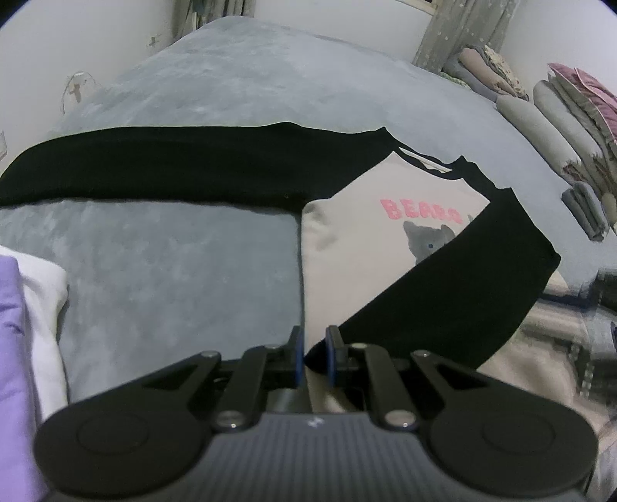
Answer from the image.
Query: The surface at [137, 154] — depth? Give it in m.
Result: 0.221 m
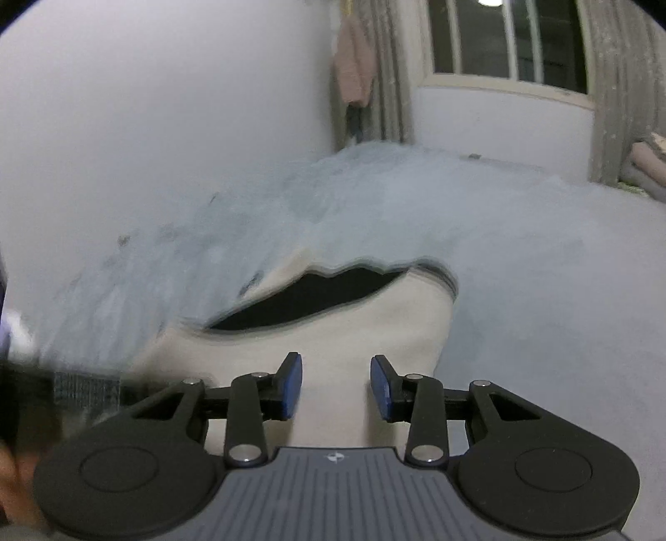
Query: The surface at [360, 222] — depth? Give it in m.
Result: 0.479 m
